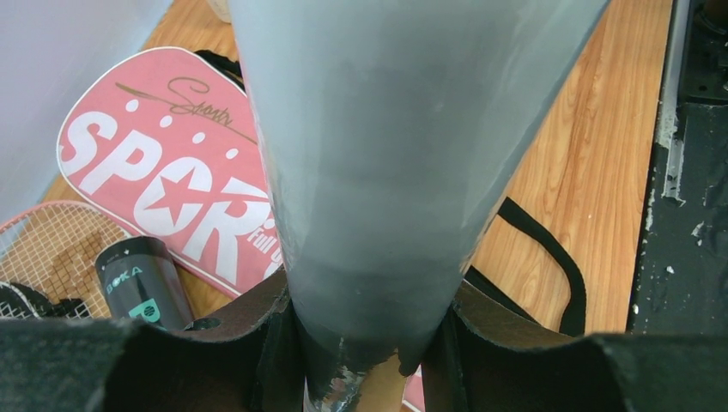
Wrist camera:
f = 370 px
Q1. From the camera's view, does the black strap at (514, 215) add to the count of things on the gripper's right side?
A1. yes

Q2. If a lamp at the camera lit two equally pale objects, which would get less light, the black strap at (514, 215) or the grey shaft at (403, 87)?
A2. the black strap

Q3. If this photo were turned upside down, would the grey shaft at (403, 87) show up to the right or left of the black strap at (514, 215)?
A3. right

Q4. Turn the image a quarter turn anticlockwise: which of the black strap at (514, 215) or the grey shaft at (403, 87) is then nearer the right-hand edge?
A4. the black strap

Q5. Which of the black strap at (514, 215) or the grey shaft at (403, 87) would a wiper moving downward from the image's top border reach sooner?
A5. the grey shaft

